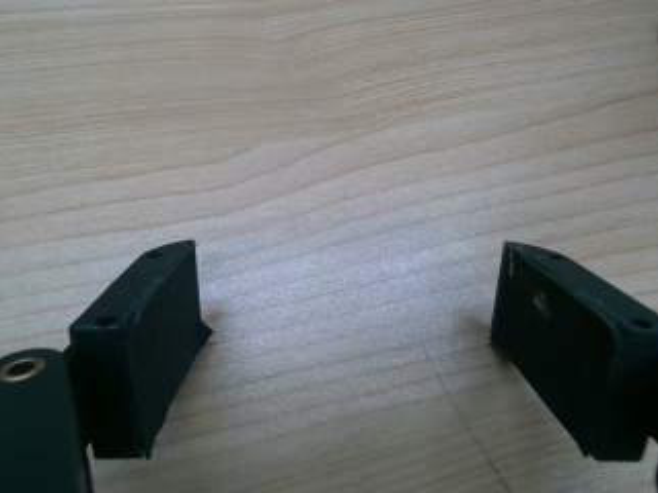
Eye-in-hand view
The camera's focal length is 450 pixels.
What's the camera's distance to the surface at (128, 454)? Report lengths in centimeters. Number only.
6.6
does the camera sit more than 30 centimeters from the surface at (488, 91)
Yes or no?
No.
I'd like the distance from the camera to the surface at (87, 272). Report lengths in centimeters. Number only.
11.0
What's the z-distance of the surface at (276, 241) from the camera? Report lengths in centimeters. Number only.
11.8
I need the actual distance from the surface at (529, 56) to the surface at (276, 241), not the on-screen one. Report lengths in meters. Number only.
0.113
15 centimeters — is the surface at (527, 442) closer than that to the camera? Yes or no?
Yes.
